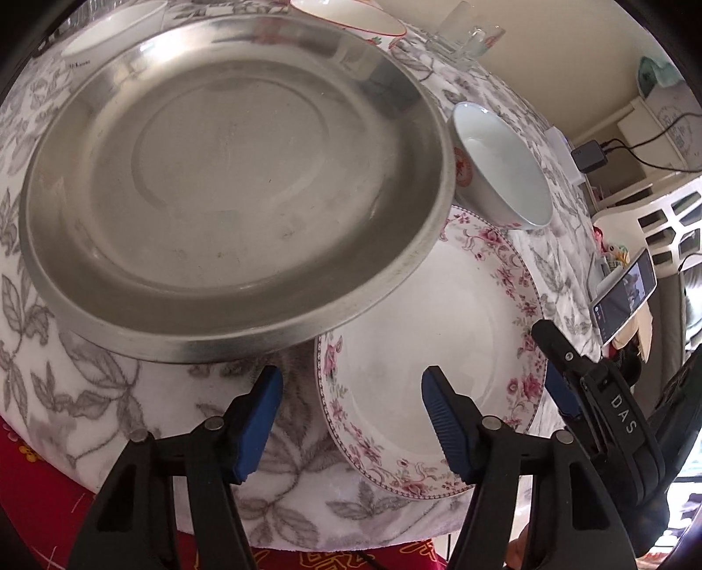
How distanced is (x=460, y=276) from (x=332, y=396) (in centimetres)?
12.1

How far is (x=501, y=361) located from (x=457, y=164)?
145mm

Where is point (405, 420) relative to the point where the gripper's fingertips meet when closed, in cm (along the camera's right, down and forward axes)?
(3.3, 3.5, 1.5)

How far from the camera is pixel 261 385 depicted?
94 millimetres

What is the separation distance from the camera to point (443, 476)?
134 mm

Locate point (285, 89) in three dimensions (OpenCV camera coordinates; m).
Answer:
(-0.042, -0.138, 0.131)

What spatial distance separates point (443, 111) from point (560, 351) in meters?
0.254

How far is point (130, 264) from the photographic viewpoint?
0.088 m

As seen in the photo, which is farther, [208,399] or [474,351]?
[474,351]

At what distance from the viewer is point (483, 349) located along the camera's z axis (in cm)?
17.5

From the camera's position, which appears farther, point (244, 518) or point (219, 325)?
point (244, 518)

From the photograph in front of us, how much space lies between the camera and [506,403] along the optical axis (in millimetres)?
170

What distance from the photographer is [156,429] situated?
0.102m

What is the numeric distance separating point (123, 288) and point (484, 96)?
1.490 feet

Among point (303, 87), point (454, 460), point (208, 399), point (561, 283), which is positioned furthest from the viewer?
point (561, 283)

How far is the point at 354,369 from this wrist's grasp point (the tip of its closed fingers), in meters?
0.010

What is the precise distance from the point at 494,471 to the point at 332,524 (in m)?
0.124

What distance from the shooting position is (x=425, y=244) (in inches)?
3.98

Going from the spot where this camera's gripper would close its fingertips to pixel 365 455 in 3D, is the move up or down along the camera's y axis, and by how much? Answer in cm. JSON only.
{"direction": "down", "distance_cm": 4.2}

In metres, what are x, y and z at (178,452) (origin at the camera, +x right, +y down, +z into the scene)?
(-0.053, 0.047, 0.061)

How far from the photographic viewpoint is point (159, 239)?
0.097 metres

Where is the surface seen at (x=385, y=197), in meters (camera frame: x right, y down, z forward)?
(0.018, -0.053, 0.131)

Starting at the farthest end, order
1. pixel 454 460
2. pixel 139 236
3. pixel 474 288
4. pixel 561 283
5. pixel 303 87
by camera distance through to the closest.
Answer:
pixel 561 283
pixel 474 288
pixel 303 87
pixel 139 236
pixel 454 460

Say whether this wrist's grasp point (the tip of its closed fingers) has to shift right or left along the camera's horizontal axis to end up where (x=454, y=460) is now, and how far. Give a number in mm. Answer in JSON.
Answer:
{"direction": "right", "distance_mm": 34}

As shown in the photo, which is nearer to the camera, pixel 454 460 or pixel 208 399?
pixel 454 460

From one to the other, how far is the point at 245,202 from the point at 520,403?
0.224 metres

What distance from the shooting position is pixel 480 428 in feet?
0.229
